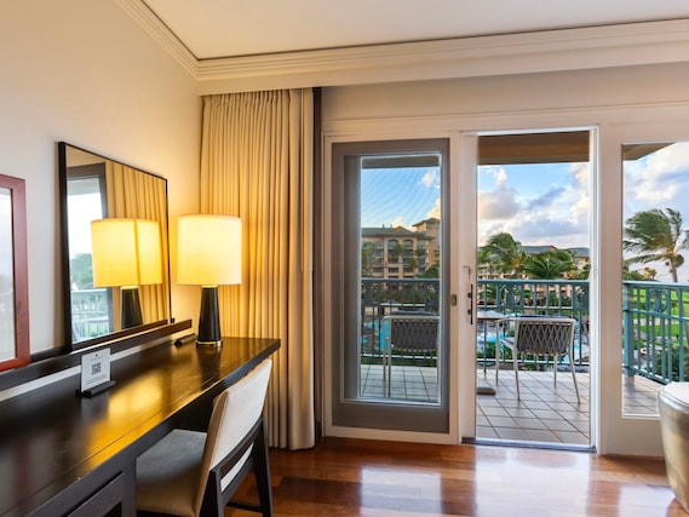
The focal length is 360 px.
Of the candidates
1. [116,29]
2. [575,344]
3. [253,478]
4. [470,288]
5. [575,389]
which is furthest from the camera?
[575,344]

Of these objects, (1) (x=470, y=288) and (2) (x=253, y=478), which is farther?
(1) (x=470, y=288)

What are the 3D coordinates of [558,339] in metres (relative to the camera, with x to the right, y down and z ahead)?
(1.85, 0.70, 3.14)

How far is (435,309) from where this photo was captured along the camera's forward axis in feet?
8.11

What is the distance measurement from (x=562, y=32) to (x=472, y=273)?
1470 mm

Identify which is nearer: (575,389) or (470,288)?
(470,288)

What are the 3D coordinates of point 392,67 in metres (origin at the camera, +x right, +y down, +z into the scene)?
(0.30, -1.18, 2.24)

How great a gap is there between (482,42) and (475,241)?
3.90 ft

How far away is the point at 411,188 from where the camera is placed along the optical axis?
249cm

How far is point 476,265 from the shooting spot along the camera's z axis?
243cm

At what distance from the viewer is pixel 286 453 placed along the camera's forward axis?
2.34 meters

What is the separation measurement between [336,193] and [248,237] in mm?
662

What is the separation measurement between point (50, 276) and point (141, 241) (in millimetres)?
443

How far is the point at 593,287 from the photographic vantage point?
2335 millimetres

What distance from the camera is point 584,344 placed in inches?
153

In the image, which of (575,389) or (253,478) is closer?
(253,478)

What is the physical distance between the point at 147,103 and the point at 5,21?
0.70m

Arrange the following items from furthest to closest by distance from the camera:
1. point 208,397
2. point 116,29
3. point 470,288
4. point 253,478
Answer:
point 470,288 → point 253,478 → point 116,29 → point 208,397

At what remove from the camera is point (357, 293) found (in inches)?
99.9

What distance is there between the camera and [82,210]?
151 cm

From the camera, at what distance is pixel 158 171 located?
2023mm

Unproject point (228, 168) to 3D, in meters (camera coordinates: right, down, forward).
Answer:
(-0.77, -0.59, 2.41)

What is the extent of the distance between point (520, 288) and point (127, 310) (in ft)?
12.2
